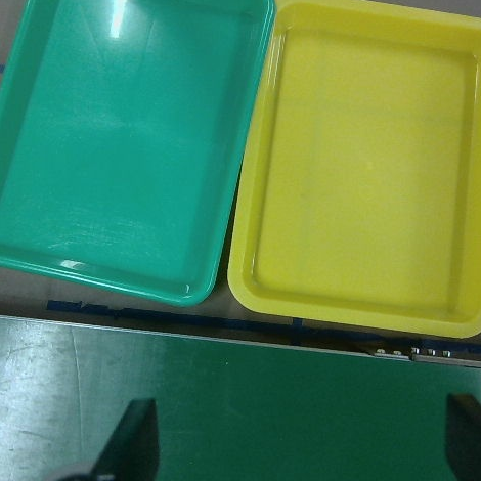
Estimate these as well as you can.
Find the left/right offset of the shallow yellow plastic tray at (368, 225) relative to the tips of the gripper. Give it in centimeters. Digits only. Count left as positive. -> -9.6
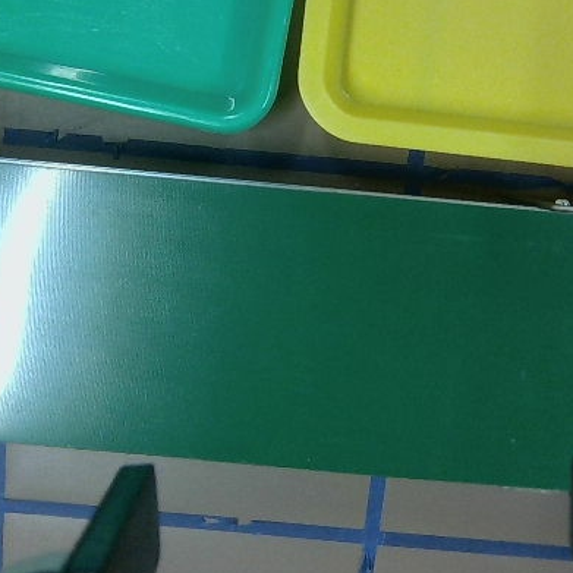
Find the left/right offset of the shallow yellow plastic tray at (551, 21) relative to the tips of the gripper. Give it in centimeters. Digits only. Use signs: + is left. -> -12.8
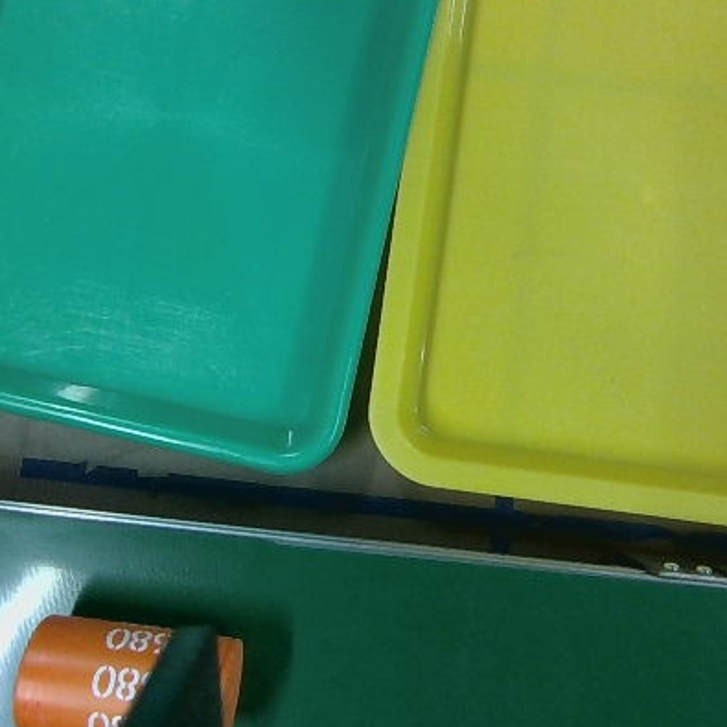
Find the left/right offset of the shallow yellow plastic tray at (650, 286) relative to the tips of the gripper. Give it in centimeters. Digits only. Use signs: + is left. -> -11.3
